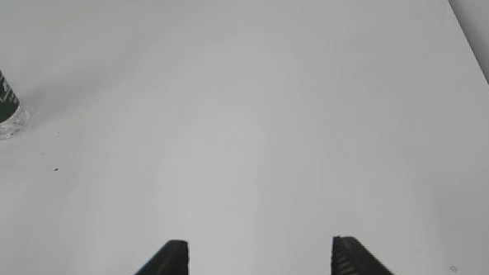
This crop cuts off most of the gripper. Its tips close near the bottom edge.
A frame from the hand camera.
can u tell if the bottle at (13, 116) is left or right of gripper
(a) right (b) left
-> b
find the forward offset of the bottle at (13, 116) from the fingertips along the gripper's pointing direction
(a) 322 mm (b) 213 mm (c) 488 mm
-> a
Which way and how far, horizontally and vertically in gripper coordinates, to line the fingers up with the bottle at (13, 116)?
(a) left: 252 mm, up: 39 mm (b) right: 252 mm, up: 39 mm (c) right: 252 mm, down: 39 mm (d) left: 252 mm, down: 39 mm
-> d
